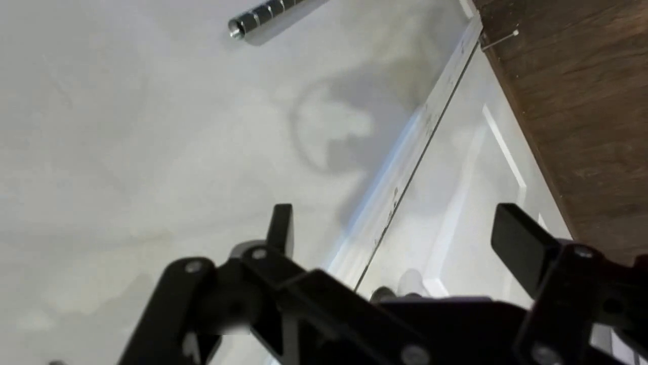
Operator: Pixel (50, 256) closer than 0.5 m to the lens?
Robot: yes
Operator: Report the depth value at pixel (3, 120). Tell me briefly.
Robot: 0.260 m, roughly.
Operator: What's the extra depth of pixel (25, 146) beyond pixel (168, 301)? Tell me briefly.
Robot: 0.174 m more distance.
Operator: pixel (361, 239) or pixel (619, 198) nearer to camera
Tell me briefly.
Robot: The nearer one is pixel (361, 239).
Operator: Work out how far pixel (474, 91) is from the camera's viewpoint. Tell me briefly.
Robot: Roughly 1.008 m.
